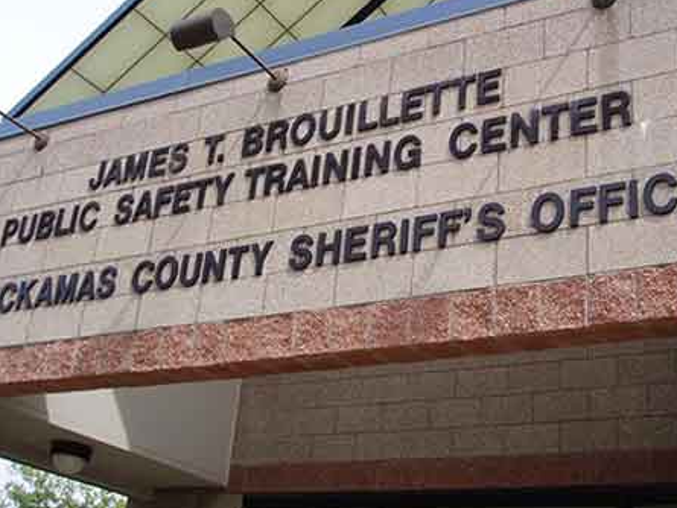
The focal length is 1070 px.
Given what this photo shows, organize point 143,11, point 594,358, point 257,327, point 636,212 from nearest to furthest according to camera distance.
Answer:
point 636,212 < point 257,327 < point 594,358 < point 143,11

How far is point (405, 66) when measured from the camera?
7.87 metres

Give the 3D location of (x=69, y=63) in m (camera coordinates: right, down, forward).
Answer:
(-3.62, -2.57, 14.42)

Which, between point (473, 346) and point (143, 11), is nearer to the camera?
point (473, 346)

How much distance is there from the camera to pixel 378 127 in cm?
775

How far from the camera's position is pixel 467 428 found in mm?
9878

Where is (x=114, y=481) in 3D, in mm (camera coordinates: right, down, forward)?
(-2409, 2451, 11511)

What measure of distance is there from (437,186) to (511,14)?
4.47ft

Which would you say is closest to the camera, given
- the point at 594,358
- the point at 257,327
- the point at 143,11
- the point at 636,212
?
the point at 636,212

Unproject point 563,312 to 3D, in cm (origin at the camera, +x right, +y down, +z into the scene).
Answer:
(133, 34, 628)

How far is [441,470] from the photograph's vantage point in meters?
9.84

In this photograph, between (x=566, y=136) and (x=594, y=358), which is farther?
(x=594, y=358)

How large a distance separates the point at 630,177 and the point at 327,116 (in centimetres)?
256

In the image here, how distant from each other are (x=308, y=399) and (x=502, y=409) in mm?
2237

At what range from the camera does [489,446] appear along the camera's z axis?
381 inches

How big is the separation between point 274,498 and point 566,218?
5524mm

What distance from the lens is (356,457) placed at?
1040 centimetres

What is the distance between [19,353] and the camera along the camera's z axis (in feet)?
28.2

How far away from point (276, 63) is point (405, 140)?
1.63 metres

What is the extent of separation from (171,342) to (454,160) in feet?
8.03

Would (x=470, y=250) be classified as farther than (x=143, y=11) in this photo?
No

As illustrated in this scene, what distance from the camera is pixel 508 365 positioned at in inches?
389

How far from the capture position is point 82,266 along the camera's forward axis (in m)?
8.66
